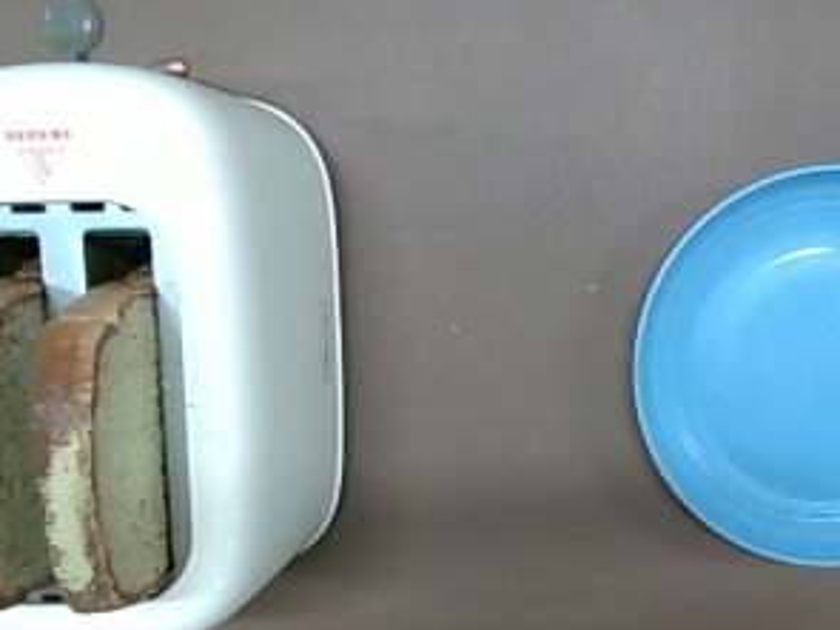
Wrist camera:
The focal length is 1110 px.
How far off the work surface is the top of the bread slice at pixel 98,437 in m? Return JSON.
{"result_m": 0.234}
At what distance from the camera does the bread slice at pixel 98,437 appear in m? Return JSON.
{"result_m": 0.349}
